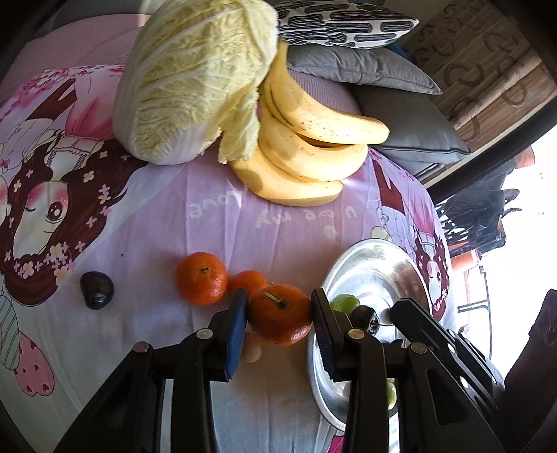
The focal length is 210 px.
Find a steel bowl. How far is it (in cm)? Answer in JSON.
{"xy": [374, 271], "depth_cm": 26.0}
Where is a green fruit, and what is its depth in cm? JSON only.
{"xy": [343, 302], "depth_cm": 18.9}
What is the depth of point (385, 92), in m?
0.404
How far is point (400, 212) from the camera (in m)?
0.352
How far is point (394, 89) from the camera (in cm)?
39.5
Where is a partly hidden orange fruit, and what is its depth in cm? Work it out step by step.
Location: (202, 276)
Endpoints: (202, 251), (202, 305)
Size in the image = 305 − 251 = 54 px
True size ≈ 3.9 cm
Depth = focal length × true size / size in the image = 210 × 3.9 / 54 = 15.2 cm
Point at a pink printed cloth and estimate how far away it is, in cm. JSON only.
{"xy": [142, 214], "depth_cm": 15.9}
